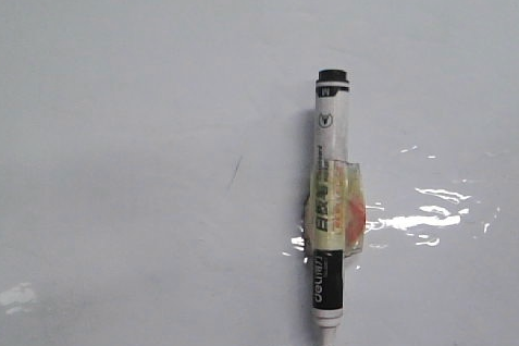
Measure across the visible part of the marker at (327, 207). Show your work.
Real size ~ 1.6 cm
Edges: (309, 207), (344, 208)
Size in the image = sqrt((344 - 309)**2 + (208 - 207)**2) = 35 px
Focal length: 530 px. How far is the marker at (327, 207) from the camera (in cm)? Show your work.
Depth = focal length * real size / size in the image = 530 * 1.6 / 35 = 24.2 cm
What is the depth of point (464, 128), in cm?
26.7
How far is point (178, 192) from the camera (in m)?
0.26
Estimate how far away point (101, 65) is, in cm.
24.9
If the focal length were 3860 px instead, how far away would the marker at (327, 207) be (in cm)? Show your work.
Depth = focal length * real size / size in the image = 3860 * 1.6 / 35 = 176.5 cm
